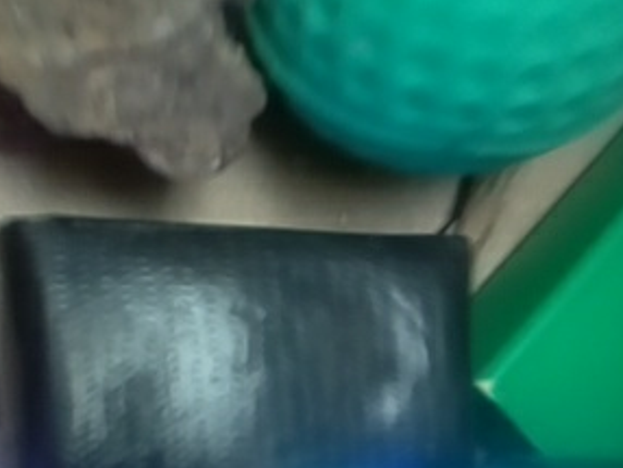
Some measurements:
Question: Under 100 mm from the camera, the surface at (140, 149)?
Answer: Yes

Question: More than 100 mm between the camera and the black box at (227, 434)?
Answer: No

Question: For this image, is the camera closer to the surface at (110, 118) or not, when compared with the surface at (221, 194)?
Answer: Yes

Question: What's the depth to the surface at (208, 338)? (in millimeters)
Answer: The depth is 63 mm.

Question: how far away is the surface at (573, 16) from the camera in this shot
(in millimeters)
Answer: Estimated at 60 mm.

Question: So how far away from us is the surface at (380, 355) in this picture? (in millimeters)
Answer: Roughly 69 mm.

